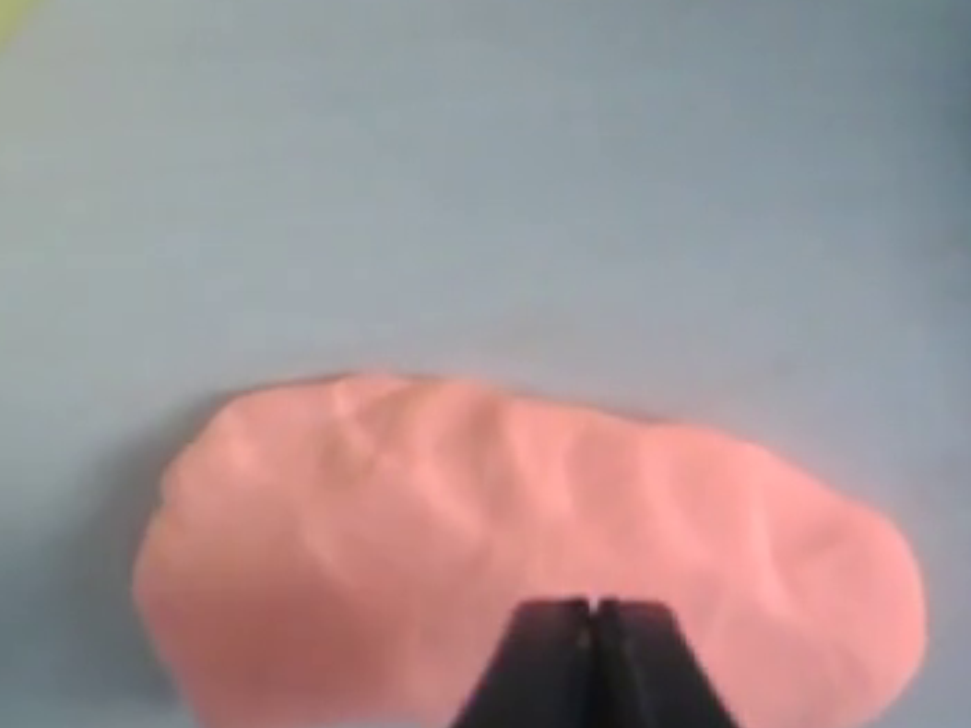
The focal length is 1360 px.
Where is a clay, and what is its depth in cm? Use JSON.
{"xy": [355, 527], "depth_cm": 14.3}
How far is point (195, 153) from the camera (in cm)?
14.1
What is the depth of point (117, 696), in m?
0.164
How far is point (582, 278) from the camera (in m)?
0.142
